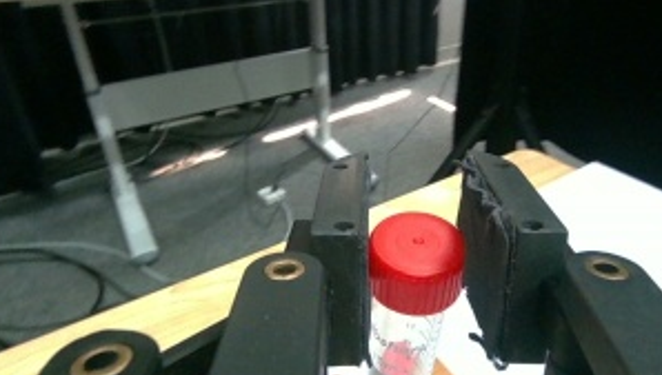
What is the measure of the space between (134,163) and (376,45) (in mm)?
1258

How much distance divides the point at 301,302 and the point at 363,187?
1.27 inches

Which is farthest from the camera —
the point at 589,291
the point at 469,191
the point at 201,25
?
the point at 201,25

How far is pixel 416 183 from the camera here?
169.1 cm

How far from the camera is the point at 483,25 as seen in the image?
137.4 cm

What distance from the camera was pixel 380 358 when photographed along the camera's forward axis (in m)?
0.101

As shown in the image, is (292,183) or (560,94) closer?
(560,94)

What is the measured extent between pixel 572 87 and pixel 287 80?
961 millimetres

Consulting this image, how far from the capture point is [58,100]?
6.159 ft

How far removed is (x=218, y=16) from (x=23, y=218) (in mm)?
990

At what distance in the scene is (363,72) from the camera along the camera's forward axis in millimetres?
2436

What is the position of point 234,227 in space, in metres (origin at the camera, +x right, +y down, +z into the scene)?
(-0.293, 0.122, 1.516)

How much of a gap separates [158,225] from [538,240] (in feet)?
5.212

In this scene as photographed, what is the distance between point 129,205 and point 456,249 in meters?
1.619

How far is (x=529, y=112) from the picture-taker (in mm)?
1478

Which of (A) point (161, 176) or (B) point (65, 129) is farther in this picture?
(B) point (65, 129)

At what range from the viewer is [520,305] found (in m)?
0.076

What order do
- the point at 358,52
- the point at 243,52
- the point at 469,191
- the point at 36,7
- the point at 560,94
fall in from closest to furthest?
the point at 469,191 → the point at 560,94 → the point at 36,7 → the point at 243,52 → the point at 358,52

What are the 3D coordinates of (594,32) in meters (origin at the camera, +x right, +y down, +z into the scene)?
(0.662, -0.391, 1.151)

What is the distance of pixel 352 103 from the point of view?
2300 millimetres

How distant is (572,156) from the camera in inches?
54.41

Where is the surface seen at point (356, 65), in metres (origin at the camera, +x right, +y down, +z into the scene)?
(0.131, -0.610, 2.396)

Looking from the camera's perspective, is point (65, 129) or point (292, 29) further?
point (292, 29)
